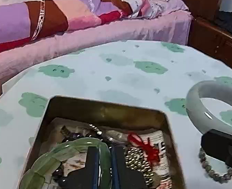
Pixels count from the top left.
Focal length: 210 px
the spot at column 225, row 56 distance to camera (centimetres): 136
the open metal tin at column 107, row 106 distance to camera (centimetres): 26
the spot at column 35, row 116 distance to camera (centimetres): 27
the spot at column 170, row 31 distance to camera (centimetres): 131
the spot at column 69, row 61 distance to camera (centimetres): 40
